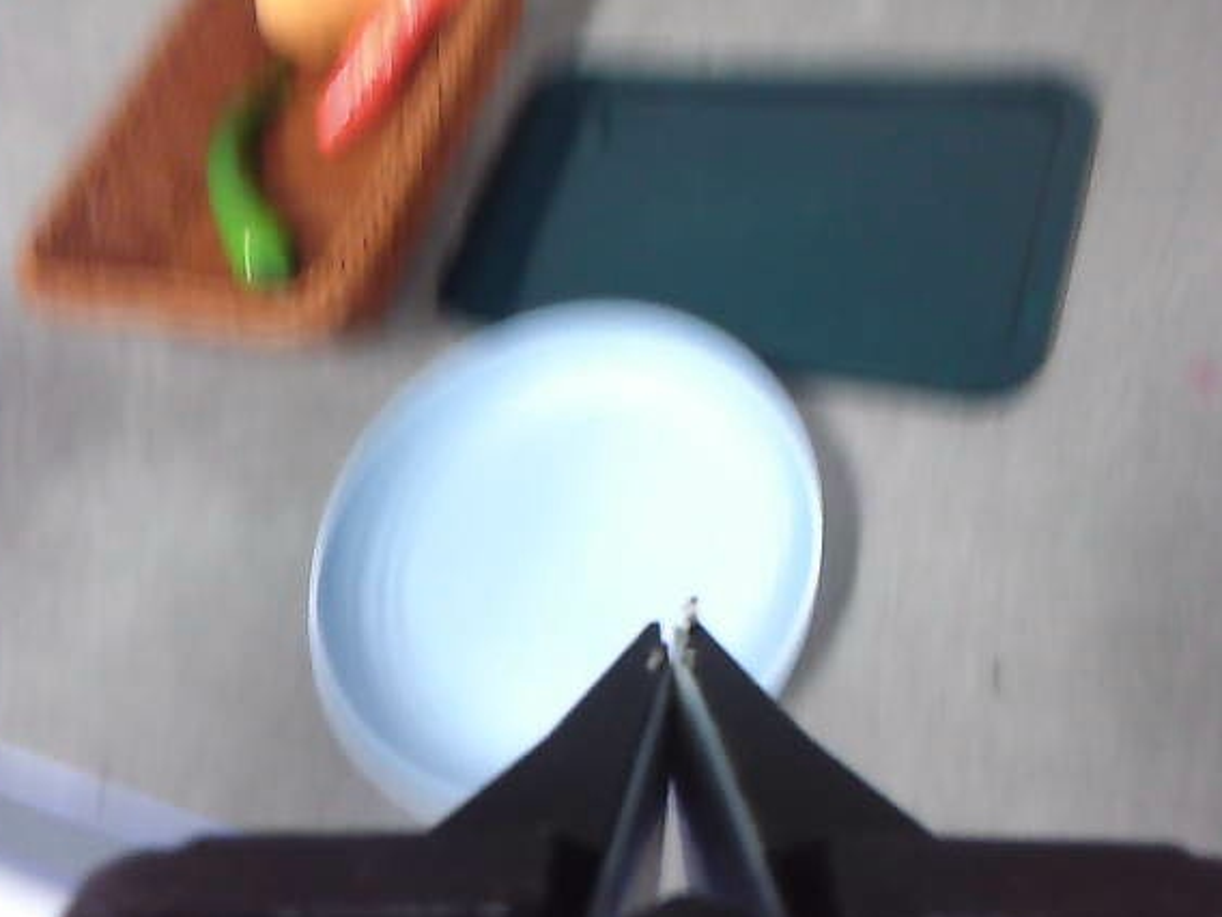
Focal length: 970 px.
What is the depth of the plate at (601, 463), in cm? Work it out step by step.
Physical size: about 20.6 cm
Edge pixels: (311, 628), (809, 443)
Size in pixels = sqrt((809 - 311)^2 + (628 - 443)^2) = 531 px
Distance from the camera = focal length * physical size / size in pixels = 970 * 20.6 / 531 = 37.6 cm
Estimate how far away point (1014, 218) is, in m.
0.39
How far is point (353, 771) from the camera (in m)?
0.37
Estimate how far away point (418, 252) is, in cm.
47.5
